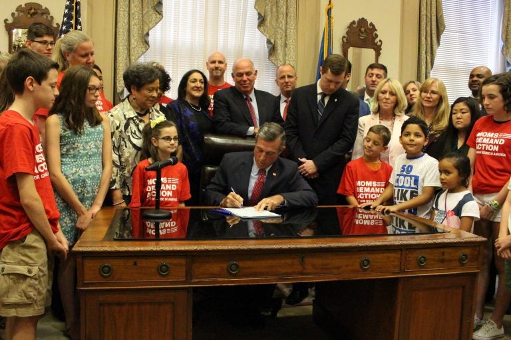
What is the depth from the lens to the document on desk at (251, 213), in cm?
280.7
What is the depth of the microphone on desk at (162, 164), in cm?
246.1
